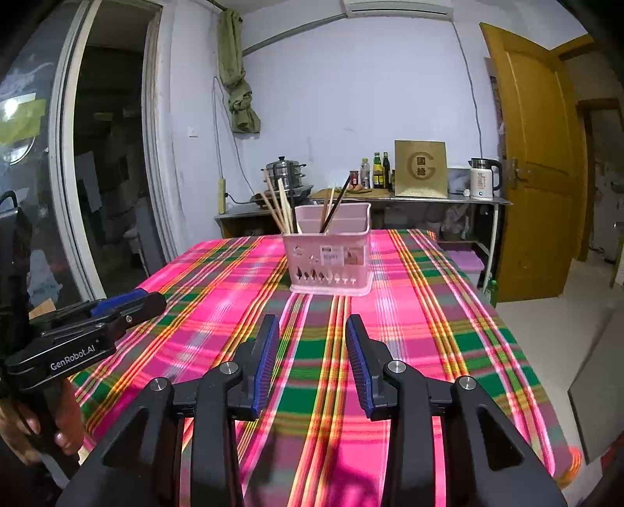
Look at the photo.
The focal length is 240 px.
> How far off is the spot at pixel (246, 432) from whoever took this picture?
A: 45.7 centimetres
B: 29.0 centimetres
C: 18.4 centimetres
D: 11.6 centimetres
C: 18.4 centimetres
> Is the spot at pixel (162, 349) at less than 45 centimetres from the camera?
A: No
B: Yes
B: Yes
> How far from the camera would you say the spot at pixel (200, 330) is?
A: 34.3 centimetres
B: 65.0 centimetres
A: 34.3 centimetres
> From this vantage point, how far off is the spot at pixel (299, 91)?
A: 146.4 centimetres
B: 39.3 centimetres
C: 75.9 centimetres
A: 146.4 centimetres
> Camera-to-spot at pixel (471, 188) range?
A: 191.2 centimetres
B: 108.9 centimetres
B: 108.9 centimetres
